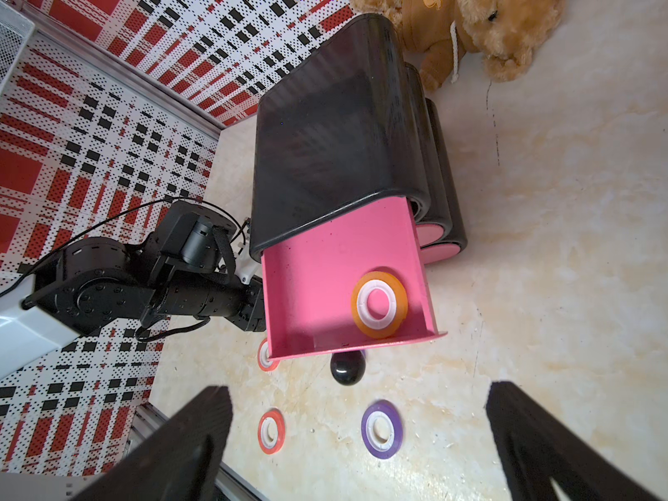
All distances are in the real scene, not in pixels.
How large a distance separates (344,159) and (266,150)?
123 mm

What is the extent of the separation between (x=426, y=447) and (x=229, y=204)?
2.132ft

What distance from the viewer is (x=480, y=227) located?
33.4 centimetres

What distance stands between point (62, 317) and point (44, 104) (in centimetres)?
60.0

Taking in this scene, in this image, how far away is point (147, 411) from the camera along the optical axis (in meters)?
0.713

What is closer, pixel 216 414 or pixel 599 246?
pixel 216 414

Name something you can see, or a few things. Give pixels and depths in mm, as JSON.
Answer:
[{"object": "open drawer", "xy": [324, 259], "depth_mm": 302}]

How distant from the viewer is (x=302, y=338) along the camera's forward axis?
0.991ft

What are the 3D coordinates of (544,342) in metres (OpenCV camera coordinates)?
(0.212, 0.086, 0.268)

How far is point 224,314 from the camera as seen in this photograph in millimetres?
402

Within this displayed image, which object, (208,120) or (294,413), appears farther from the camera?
(208,120)

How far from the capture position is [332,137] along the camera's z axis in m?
0.261

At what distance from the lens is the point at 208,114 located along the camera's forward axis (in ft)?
2.784

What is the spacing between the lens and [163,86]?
0.768 metres

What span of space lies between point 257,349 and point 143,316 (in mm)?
243

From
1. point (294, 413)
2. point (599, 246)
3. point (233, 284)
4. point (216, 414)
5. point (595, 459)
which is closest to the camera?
point (595, 459)

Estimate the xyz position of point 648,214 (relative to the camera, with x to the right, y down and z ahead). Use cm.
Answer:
(29.6, -3.1, 24.1)

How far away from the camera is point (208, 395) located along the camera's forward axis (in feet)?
0.308
